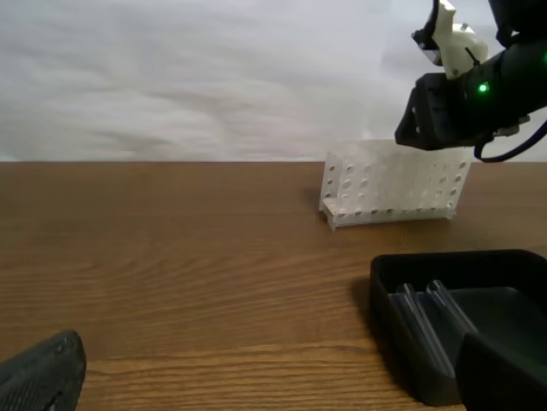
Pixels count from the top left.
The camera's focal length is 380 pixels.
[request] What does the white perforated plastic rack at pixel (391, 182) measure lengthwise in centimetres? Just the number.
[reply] 18.6
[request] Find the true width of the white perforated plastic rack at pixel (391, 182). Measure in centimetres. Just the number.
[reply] 10.2
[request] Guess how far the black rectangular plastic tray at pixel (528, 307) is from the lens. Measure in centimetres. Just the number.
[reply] 37.0
